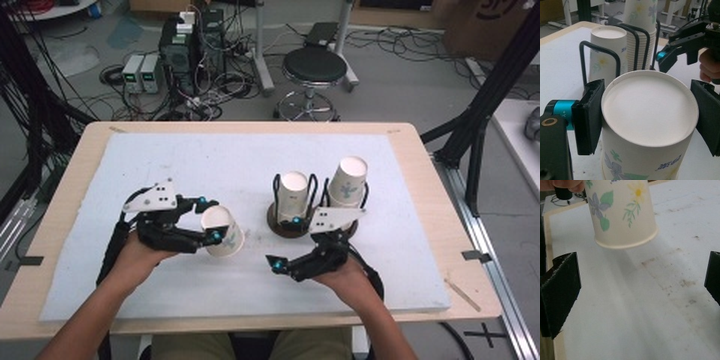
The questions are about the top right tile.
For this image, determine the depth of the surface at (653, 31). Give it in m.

The depth is 0.314 m.

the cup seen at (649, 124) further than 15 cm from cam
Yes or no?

No.

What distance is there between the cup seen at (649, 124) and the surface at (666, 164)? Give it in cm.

About 2.2 cm.

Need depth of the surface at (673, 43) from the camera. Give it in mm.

Roughly 225 mm.

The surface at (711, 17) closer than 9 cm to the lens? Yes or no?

No.

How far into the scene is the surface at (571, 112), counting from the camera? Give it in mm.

I'd estimate 81 mm.

